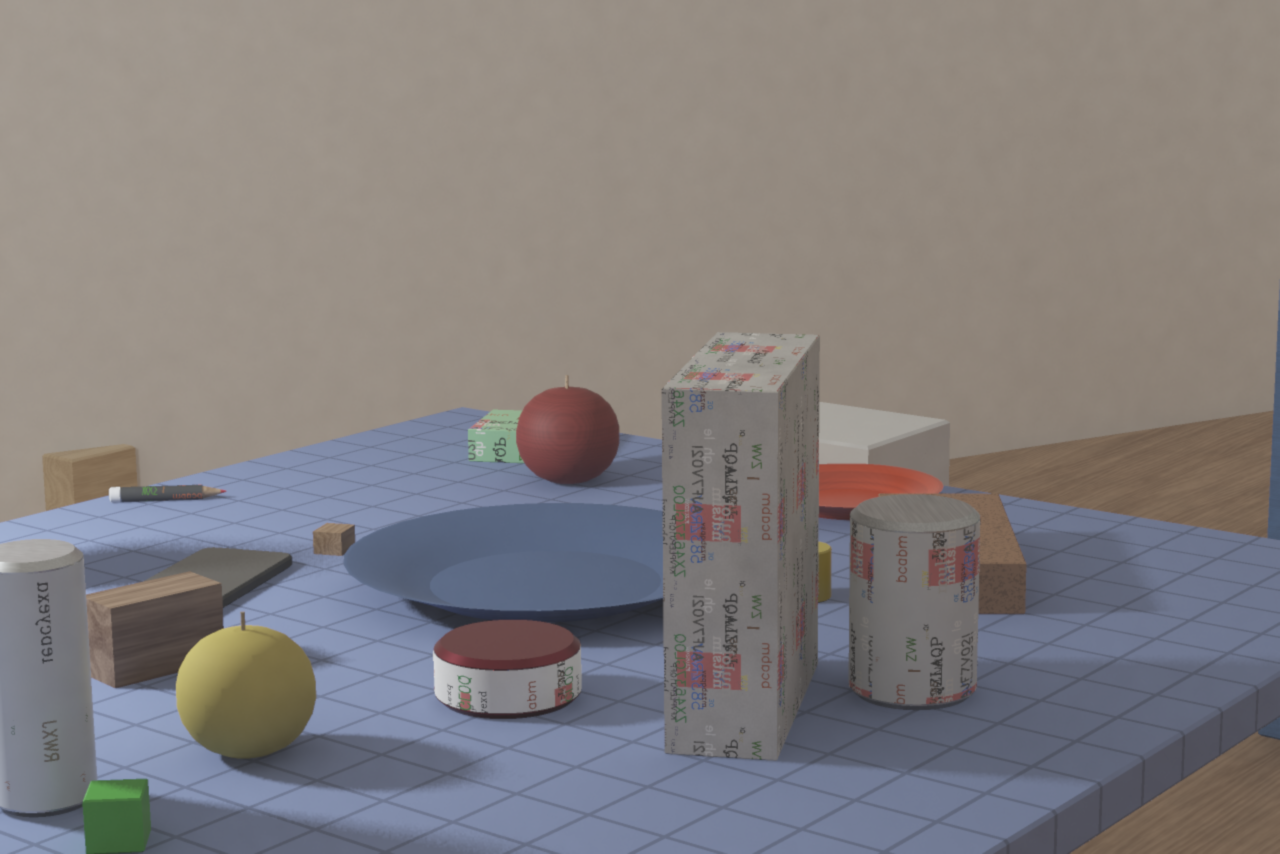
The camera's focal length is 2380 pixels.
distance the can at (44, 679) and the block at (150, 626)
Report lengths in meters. 0.23 metres.
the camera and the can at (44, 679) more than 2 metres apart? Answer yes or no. No.
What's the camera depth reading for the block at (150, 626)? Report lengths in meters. 1.42 metres.
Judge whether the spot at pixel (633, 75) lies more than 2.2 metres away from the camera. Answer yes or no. Yes.
